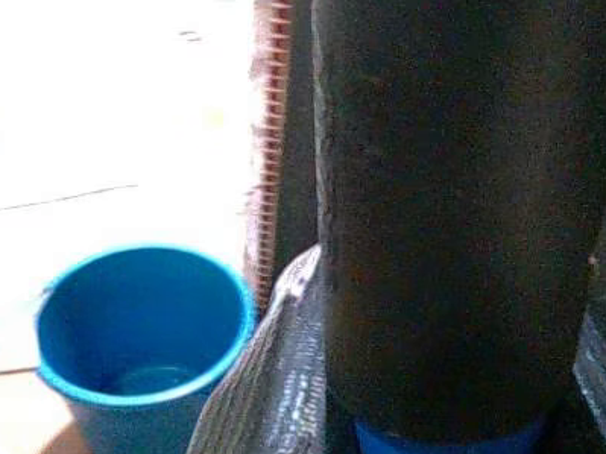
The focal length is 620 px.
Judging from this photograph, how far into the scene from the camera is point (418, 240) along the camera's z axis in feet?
0.175

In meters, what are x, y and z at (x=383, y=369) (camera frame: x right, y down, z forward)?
(0.008, 0.014, 0.058)

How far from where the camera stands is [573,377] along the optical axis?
6.0 cm

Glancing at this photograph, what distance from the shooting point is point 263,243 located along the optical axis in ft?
3.395

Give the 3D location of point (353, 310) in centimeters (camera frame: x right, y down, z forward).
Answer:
(0.5, 0.8, 5.9)

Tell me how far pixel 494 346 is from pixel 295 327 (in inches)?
0.87

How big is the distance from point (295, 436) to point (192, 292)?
0.906 meters

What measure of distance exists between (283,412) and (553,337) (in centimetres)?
2.7

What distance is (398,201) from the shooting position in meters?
0.054

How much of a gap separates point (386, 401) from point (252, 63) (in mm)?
933

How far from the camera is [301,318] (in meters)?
0.069

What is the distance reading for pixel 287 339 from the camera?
0.218 ft

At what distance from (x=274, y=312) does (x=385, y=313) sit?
20 millimetres

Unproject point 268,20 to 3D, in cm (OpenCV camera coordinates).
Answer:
(-4.4, -26.4, 79.8)

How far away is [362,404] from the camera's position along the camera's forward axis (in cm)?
6.1

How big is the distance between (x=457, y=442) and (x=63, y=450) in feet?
3.339

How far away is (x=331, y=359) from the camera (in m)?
0.063

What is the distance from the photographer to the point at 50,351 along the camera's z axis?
0.816 meters
